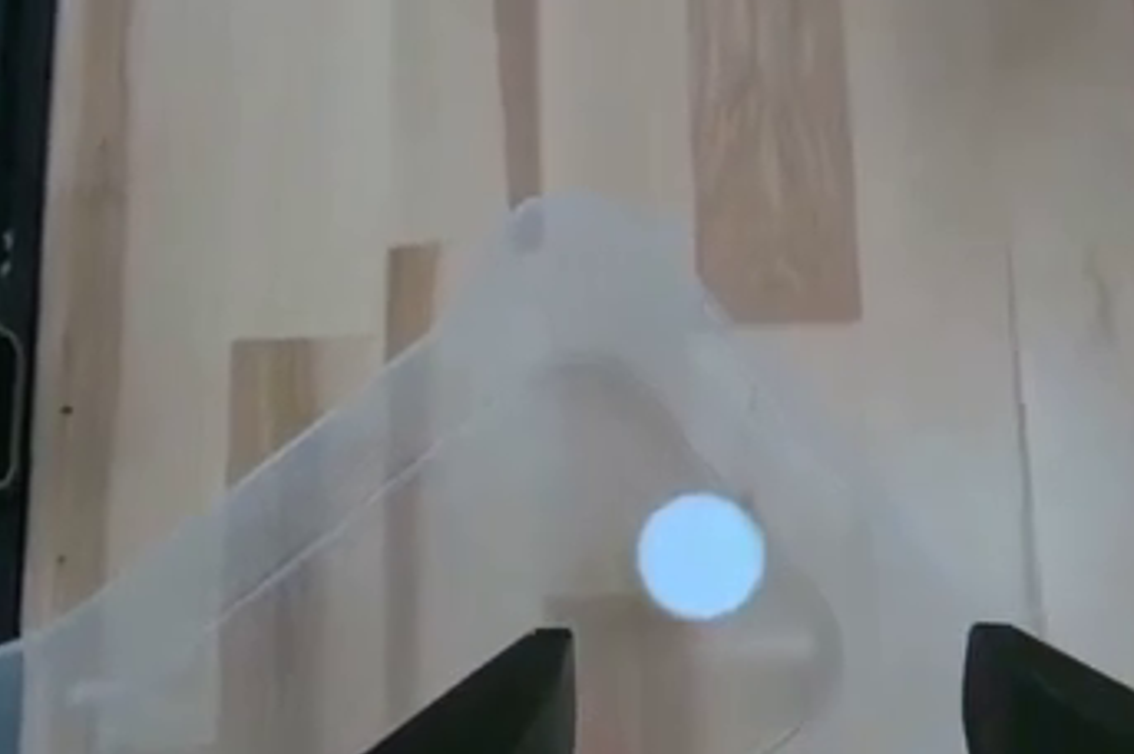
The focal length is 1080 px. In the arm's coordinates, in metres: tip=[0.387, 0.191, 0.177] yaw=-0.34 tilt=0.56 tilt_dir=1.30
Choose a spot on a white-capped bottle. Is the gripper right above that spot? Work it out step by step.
White-capped bottle: at (702, 557)
Where the gripper would land: (730, 682)
Gap right in the picture ≈ -0.008 m
Gap up in the picture ≈ 0.025 m
Picture right, in the arm's axes = (cos(yaw), sin(yaw)) = (cos(-0.34), sin(-0.34)) = (0.943, -0.333)
Picture up, in the arm's axes = (-sin(yaw), cos(yaw)) = (0.333, 0.943)
Move = gap right × picture right + gap up × picture up = -0.008 × (0.943, -0.333) + 0.025 × (0.333, 0.943) = (0.001, 0.026) m
Goal = tip + move = (0.387, 0.191) + (0.001, 0.026) = (0.388, 0.217) m
Distance to move = √(0.001² + 0.026²) = 0.026 m
Lined up (within 0.02 m)? 0.026 ≥ 0.02, so no
